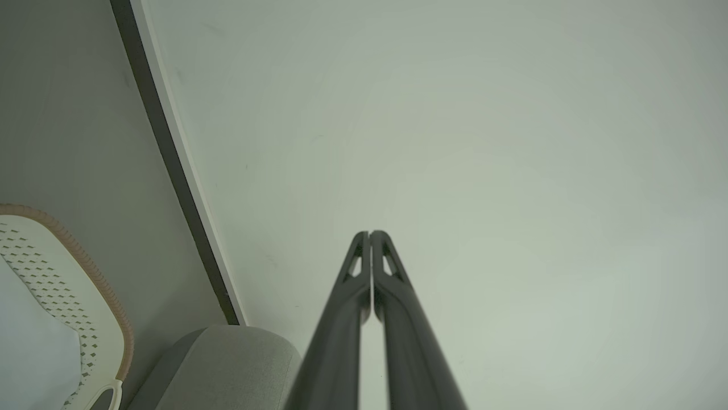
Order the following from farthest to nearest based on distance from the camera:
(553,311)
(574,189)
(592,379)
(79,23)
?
(592,379) > (553,311) > (574,189) > (79,23)

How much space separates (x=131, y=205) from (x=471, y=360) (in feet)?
3.822

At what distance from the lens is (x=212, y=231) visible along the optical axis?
759mm

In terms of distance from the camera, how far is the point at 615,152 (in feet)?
2.001

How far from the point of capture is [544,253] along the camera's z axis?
30.15 inches

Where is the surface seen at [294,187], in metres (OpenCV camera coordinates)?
(-0.175, -0.074, 0.691)

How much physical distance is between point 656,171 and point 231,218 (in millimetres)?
1059

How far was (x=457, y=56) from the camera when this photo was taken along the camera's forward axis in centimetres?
53.3

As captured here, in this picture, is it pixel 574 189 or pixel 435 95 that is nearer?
pixel 435 95

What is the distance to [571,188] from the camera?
0.661 m

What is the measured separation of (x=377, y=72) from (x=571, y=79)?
390 millimetres

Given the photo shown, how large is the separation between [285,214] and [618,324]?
3.766 feet

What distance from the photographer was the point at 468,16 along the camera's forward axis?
0.499 meters

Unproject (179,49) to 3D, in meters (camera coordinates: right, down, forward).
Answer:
(-0.371, -0.335, 0.540)

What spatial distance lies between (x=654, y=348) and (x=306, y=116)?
1.453 metres

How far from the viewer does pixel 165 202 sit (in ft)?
2.201

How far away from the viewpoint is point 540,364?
1.041 m

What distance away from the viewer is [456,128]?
0.606 metres

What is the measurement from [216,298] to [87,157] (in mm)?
572

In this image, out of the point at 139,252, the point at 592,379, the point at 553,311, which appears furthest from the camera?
the point at 592,379

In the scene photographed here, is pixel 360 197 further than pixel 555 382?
No

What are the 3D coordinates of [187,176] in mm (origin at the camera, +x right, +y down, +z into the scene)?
(-432, -99, 670)
